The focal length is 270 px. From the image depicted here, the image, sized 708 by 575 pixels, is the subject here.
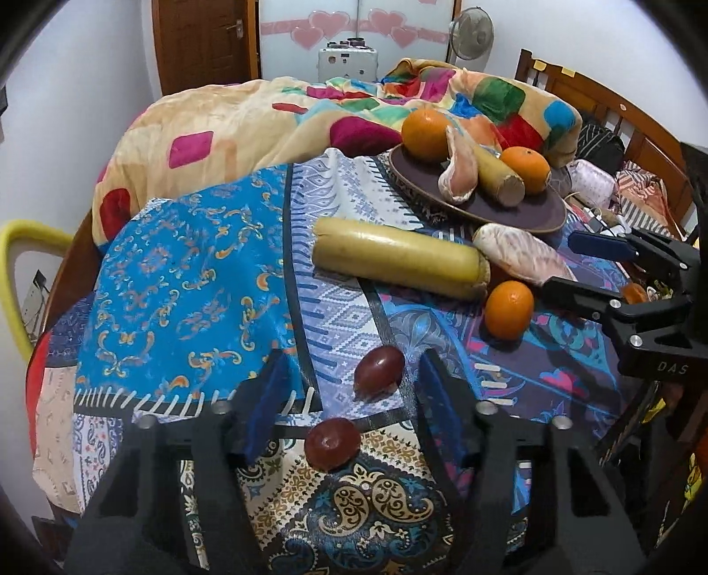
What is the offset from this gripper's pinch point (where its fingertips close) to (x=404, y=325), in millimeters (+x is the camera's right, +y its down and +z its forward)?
(28, -12, 17)

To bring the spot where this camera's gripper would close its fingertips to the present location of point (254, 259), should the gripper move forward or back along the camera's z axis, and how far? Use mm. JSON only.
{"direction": "forward", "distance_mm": 36}

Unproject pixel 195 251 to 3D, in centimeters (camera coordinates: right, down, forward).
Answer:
(-12.3, -2.6, 18.3)

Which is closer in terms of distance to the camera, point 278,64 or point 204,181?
point 204,181

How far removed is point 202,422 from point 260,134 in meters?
0.484

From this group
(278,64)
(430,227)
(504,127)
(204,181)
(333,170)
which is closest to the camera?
(430,227)

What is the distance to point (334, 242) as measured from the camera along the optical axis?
0.155 metres

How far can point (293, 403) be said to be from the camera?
0.390ft

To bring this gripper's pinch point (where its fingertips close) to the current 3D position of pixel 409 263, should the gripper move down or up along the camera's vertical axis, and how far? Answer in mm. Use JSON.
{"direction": "up", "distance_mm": 47}

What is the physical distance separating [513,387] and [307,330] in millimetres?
118

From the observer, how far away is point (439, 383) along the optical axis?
9.2cm

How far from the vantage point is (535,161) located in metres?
0.216

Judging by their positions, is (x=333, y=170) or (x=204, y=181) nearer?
(x=333, y=170)

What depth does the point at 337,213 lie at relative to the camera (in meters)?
0.209

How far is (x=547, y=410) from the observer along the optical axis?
110 mm

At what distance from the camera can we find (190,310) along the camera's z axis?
15.2cm

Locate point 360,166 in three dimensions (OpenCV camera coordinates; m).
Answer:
(0.006, -0.119, 0.256)

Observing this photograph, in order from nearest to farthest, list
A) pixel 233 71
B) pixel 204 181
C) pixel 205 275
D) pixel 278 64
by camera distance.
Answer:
pixel 205 275, pixel 204 181, pixel 278 64, pixel 233 71

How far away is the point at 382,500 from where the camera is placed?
86 mm

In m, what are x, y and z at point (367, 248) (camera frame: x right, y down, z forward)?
(0.007, -0.020, 0.152)

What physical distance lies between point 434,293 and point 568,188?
32.72 inches

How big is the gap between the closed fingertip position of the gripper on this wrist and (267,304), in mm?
57

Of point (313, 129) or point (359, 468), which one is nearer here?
point (359, 468)

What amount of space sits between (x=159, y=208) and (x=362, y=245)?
0.750ft

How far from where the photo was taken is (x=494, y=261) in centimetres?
14.0

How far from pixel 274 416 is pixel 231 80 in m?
2.673
